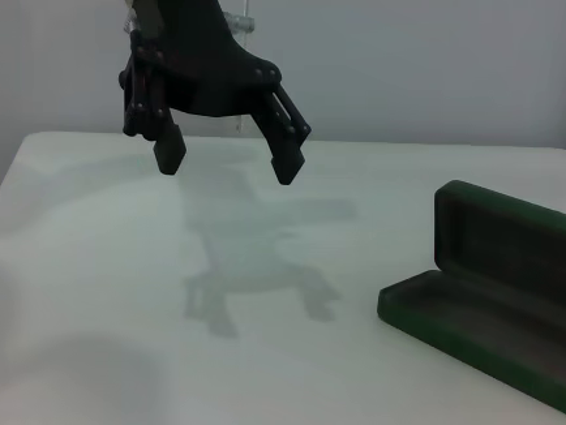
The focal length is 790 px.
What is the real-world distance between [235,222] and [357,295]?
145mm

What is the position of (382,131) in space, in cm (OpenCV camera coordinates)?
(11.7, -9.6, 93.4)

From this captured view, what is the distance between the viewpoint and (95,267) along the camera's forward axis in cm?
55.3

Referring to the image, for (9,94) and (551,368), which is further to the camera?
(9,94)

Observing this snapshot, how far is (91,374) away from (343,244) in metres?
0.263

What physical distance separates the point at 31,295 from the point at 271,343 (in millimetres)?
158

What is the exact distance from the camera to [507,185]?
0.831m

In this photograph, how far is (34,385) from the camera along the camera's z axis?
1.364 feet

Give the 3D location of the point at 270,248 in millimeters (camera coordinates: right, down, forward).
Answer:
(-10, 28, 615)

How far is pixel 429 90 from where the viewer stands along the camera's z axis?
925 mm

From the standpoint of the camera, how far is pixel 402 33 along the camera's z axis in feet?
2.914

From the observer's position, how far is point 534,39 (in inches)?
36.34

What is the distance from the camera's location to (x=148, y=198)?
2.251 feet

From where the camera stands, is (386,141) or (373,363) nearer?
(373,363)

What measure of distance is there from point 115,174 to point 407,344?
352 mm

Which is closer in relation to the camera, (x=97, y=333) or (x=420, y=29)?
(x=97, y=333)

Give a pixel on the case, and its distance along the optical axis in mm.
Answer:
(536, 317), 538 mm

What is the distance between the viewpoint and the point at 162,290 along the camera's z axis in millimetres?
531
